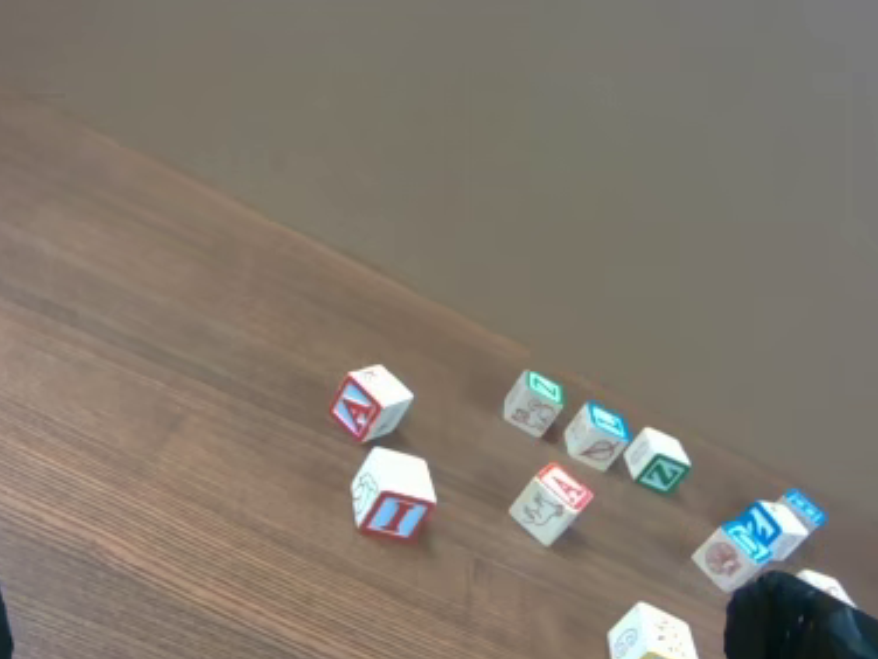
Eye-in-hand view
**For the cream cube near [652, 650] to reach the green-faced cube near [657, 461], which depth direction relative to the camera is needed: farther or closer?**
farther

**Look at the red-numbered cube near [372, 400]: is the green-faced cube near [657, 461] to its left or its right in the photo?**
right

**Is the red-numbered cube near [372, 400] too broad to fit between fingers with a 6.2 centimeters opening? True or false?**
false

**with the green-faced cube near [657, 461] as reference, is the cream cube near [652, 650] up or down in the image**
down

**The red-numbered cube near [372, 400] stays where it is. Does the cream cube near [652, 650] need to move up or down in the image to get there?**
up

